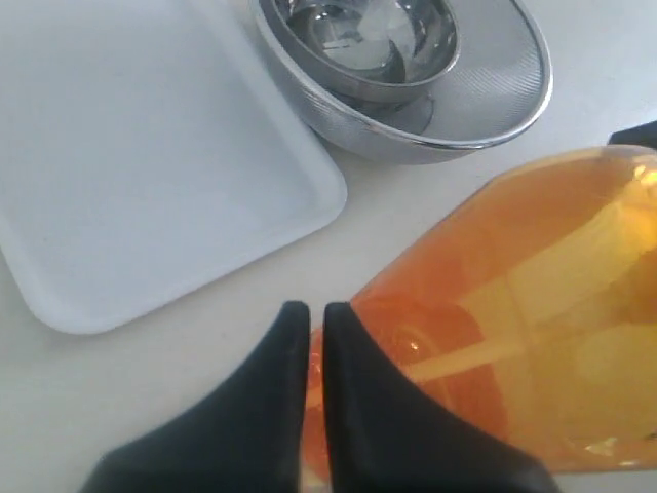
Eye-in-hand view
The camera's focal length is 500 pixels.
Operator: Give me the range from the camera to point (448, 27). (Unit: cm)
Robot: approx. 34.5 cm
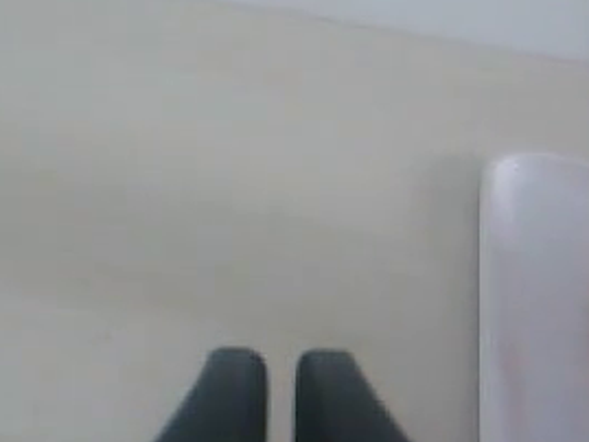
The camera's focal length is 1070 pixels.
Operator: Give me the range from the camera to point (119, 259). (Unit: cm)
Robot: approx. 44.7 cm
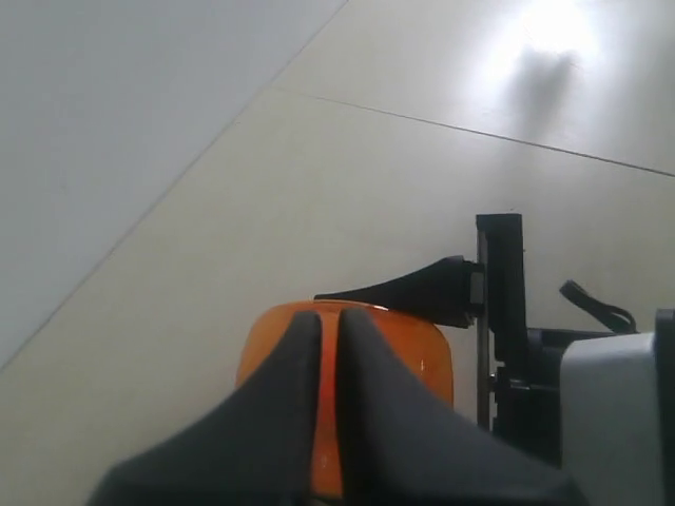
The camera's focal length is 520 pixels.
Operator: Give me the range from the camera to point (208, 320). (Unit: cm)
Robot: approx. 45.2 cm
